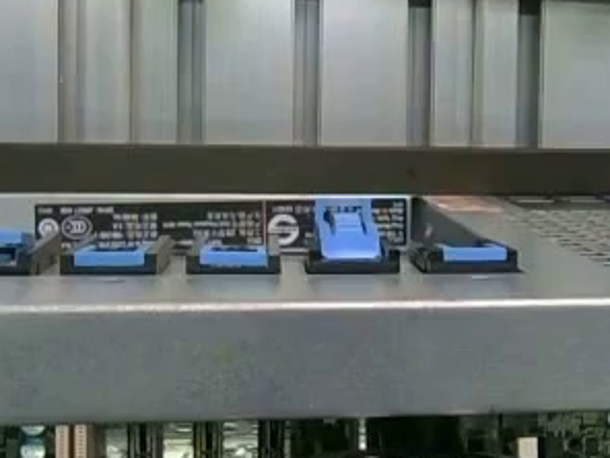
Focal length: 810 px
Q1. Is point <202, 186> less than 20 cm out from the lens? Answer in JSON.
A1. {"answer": false}

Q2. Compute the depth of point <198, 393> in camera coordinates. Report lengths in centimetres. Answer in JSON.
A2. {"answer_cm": 12}

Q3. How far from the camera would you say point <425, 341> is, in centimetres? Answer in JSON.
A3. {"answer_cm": 12}

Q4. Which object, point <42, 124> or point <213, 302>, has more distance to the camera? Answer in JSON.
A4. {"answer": "point <42, 124>"}

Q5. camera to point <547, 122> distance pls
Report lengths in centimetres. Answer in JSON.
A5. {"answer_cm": 28}

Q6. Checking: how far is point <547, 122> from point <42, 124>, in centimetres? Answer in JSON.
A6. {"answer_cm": 17}

